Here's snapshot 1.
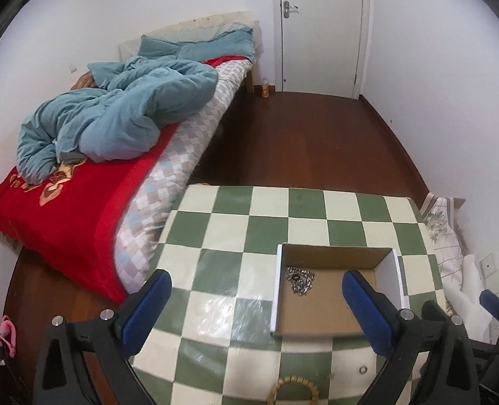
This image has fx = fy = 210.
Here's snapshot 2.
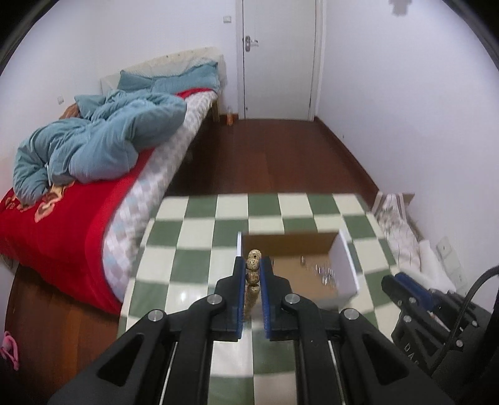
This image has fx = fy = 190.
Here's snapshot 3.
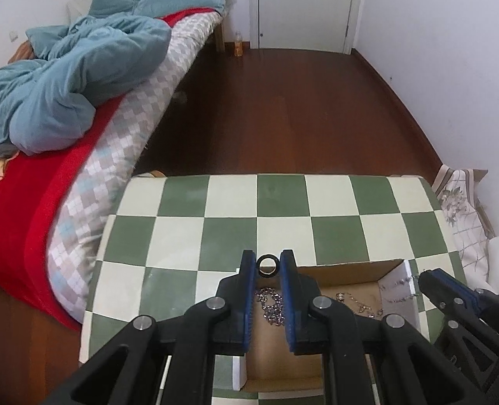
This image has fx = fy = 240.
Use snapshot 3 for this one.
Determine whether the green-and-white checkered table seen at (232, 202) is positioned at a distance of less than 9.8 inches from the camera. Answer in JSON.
{"answer": false}
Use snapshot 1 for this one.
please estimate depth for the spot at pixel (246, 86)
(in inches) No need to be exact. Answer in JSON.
{"answer_in": 79}
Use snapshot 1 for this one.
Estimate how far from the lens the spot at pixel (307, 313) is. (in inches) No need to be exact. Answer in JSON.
{"answer_in": 11}
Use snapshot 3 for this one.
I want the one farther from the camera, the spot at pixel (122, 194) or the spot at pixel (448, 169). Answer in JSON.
{"answer": "spot at pixel (448, 169)"}
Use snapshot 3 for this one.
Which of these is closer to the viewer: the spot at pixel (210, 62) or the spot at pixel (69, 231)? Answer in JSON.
{"answer": "spot at pixel (69, 231)"}
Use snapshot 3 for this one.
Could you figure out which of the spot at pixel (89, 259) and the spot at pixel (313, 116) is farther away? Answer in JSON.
{"answer": "spot at pixel (313, 116)"}
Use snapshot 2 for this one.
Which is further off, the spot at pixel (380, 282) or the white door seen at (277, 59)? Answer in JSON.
{"answer": "white door seen at (277, 59)"}
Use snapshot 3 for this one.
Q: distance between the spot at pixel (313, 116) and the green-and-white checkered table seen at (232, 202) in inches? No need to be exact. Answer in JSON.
{"answer_in": 41}
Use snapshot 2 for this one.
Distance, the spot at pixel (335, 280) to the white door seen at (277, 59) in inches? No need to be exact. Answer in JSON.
{"answer_in": 86}
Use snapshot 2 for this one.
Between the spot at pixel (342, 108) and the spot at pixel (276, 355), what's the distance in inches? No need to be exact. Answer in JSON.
{"answer_in": 73}
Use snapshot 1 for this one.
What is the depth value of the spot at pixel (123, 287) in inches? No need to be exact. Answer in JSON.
{"answer_in": 15}
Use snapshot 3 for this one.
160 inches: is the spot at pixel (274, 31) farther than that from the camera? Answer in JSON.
{"answer": false}
